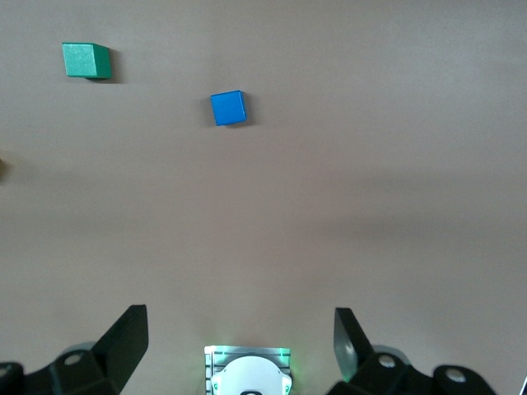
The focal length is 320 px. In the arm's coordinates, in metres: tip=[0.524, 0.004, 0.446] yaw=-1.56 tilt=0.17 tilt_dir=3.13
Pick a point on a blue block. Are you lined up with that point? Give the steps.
Blue block: pixel (227, 104)
Going straight down, the gripper lands at: (258, 163)
Gap right in the picture ≈ -0.047 m
Gap up in the picture ≈ 0.106 m
Picture right, in the arm's axes = (cos(yaw), sin(yaw)) = (cos(-1.56), sin(-1.56)) = (0.011, -1.000)
Picture up, in the arm's axes = (-sin(yaw), cos(yaw)) = (1.000, 0.011)
Move = gap right × picture right + gap up × picture up = -0.047 × (0.011, -1.000) + 0.106 × (1.000, 0.011) = (0.105, 0.048) m
New position = tip + move = (0.524, 0.004) + (0.105, 0.048) = (0.629, 0.052) m
Length of the move = √(0.105² + 0.048²) = 0.115 m
Lined up (within 0.02 m)? 0.115 ≥ 0.02, so no
